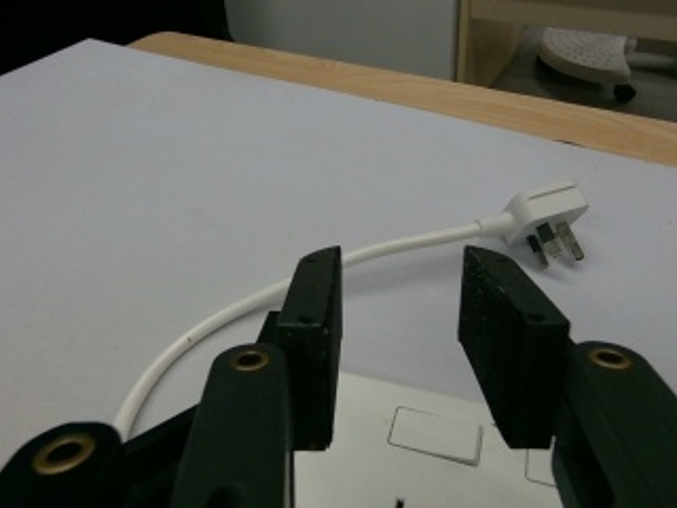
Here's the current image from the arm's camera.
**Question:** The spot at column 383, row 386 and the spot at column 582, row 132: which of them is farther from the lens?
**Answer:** The spot at column 582, row 132

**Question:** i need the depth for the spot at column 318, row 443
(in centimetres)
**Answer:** 7.7 cm

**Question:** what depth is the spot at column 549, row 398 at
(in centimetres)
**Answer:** 7.4 cm

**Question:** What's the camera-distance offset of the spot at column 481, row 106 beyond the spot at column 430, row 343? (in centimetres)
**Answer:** 18.2 cm

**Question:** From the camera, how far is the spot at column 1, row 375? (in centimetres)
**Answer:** 22.1 cm

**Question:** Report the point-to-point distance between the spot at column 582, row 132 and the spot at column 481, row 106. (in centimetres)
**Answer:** 8.5 cm

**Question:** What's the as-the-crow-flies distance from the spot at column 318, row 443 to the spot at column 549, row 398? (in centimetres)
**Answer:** 3.9 cm

